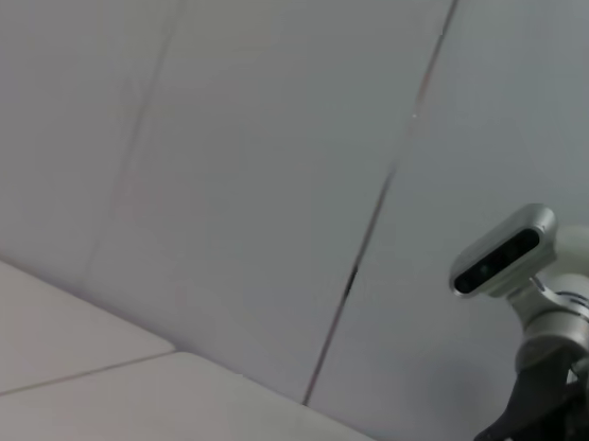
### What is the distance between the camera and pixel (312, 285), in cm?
83

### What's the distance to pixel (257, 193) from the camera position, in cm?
85

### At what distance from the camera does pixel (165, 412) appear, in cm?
65

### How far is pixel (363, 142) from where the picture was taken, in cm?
81

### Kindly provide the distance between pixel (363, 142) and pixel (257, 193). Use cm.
15

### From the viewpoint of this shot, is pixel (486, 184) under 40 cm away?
No

